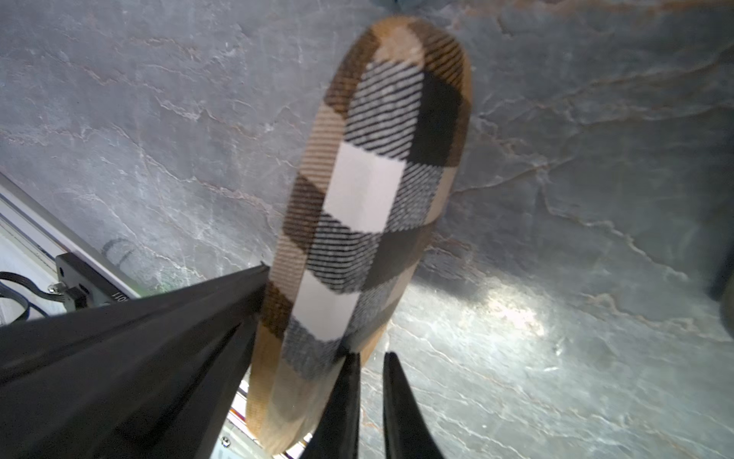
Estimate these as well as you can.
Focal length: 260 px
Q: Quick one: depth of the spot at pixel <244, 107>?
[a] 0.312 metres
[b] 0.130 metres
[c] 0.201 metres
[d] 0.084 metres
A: b
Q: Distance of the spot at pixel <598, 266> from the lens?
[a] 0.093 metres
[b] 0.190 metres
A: a
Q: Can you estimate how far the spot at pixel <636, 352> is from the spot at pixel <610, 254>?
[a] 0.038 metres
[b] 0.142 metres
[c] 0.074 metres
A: a
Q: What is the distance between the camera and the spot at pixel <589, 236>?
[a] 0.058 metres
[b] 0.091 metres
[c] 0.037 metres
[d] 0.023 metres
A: b
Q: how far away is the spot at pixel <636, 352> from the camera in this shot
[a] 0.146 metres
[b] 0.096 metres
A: b
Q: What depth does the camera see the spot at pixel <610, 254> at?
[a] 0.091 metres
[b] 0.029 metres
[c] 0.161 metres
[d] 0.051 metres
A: a
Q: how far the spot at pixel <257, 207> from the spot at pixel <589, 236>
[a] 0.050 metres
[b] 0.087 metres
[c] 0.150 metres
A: c
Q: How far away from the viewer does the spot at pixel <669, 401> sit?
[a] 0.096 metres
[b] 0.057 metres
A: a
